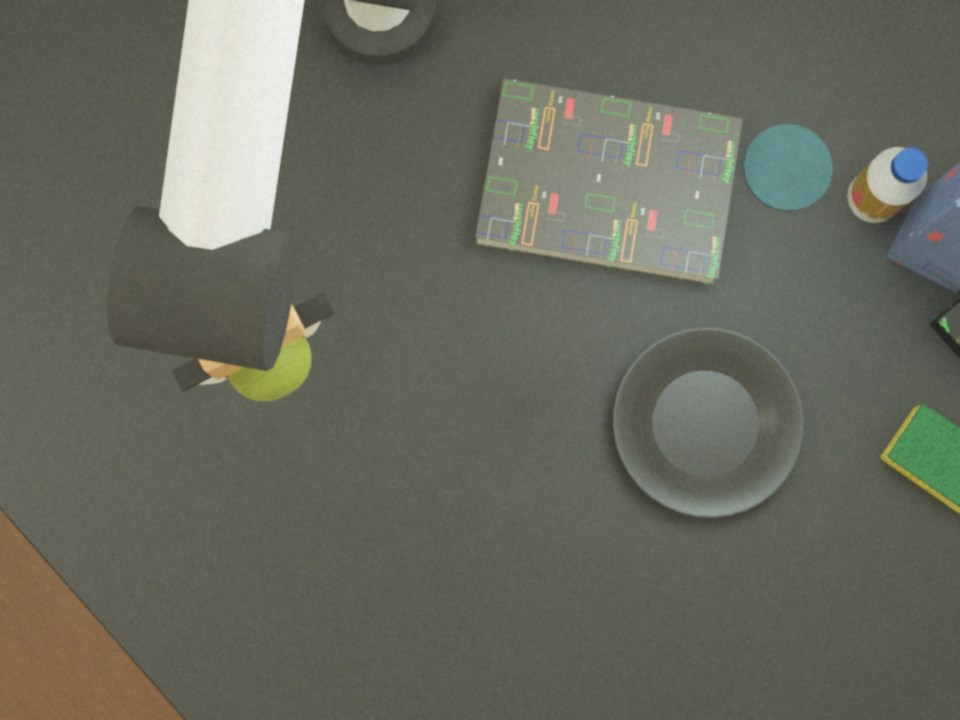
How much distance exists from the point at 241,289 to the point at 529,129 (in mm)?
626

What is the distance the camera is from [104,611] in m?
1.355

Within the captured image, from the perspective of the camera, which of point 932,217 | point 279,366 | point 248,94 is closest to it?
point 248,94

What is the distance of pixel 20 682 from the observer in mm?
2194

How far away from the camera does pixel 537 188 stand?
1378 millimetres

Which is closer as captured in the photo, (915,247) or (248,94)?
(248,94)

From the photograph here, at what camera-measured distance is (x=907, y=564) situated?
4.469 feet

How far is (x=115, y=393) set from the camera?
4.536ft

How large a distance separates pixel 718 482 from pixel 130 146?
664 mm

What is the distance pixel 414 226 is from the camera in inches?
55.33

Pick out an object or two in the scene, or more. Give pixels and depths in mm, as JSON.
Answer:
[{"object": "book", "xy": [609, 181], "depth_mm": 1379}, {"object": "plate", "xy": [708, 422], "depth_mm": 1376}]

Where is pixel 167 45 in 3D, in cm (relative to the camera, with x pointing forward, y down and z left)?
(143.0, -31.5, 31.3)

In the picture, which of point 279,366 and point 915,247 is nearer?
point 279,366

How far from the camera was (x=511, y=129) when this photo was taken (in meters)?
1.386

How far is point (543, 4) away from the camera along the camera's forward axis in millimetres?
1436

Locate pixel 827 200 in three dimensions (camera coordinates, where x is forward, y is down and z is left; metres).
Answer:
(1.410, -0.158, -0.343)

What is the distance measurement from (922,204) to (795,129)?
0.147m

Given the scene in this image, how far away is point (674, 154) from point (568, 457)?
31.1cm
